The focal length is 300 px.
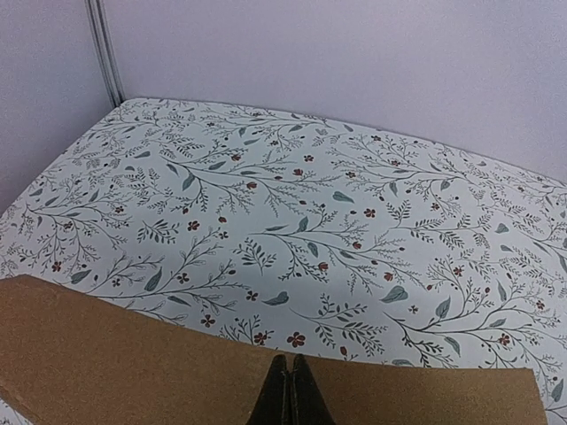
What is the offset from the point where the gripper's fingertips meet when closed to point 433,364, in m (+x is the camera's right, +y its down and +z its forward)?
(0.151, 0.104, 0.162)

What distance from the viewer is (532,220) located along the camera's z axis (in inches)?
15.29

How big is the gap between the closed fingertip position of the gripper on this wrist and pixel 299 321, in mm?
211

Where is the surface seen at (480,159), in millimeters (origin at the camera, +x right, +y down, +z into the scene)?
(381, -99, 497)

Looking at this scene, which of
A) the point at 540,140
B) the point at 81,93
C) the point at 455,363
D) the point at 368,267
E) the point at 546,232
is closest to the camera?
the point at 455,363

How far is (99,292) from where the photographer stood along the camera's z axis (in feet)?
1.010

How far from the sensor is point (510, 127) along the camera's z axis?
0.448m

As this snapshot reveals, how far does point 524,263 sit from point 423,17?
408mm

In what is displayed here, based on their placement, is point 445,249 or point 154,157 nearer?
point 445,249

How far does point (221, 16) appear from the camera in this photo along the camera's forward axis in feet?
1.585

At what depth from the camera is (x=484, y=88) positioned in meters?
0.424

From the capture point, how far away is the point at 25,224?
0.378 m

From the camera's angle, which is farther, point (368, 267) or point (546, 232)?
point (546, 232)

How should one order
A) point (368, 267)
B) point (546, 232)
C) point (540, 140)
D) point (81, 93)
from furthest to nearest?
point (81, 93) > point (540, 140) > point (546, 232) > point (368, 267)

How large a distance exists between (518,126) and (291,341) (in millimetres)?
548

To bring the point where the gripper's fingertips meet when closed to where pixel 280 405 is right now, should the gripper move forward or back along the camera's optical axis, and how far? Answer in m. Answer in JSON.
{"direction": "back", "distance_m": 0.030}

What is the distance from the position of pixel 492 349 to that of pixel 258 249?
0.302 meters

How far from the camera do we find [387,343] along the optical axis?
10.84 inches

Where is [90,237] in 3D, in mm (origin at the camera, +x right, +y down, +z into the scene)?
(-273, 38, 365)

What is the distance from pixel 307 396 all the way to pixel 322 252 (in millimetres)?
291

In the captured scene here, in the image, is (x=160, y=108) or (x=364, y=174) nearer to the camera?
(x=364, y=174)

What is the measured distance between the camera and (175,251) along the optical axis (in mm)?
354

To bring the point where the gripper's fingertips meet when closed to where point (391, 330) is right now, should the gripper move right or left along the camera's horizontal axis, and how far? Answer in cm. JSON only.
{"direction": "right", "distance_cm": 11.0}

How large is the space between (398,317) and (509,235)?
0.802 feet

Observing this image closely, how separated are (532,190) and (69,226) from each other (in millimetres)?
805

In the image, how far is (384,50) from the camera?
0.447 metres

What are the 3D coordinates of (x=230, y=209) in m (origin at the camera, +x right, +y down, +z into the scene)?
(-0.072, -0.002, 0.403)
